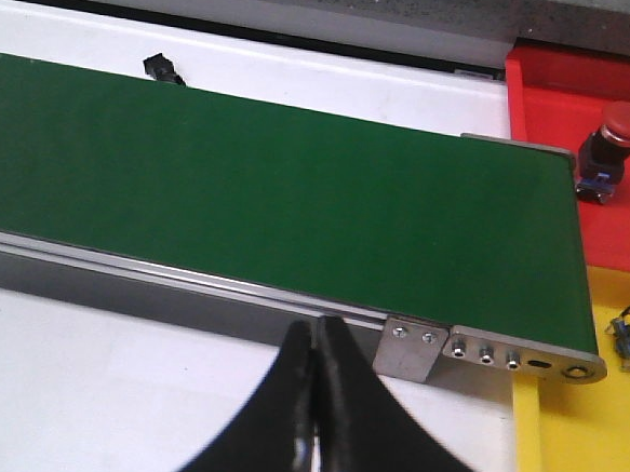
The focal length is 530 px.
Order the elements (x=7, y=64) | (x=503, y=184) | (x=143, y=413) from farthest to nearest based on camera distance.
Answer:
1. (x=7, y=64)
2. (x=503, y=184)
3. (x=143, y=413)

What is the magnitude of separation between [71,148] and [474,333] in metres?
0.266

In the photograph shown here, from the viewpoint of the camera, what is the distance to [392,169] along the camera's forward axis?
1.127ft

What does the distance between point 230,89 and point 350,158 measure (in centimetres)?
19.4

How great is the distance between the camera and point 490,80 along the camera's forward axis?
51.4cm

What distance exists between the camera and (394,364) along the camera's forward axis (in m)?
0.317

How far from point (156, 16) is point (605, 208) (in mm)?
459

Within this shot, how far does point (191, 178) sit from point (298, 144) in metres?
0.074

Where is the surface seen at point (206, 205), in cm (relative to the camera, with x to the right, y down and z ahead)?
(-6.4, -1.8, 31.6)

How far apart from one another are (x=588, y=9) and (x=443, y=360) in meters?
0.314

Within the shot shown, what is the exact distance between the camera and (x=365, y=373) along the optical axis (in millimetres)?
90

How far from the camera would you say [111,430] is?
1.006 ft

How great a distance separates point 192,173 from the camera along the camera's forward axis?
13.03 inches

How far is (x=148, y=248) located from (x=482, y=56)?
373 mm

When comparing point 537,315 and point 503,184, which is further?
point 503,184

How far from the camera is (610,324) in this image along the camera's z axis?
346 mm

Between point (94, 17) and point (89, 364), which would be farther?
point (94, 17)

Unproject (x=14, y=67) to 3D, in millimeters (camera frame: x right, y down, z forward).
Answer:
(-216, -121, 381)

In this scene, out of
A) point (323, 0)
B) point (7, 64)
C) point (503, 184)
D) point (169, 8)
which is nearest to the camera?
point (503, 184)

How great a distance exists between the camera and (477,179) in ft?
1.120

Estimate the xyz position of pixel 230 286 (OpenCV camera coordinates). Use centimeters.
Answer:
(-4.6, 2.8, 29.1)

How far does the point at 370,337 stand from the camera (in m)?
0.302

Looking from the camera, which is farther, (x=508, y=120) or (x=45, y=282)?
(x=508, y=120)
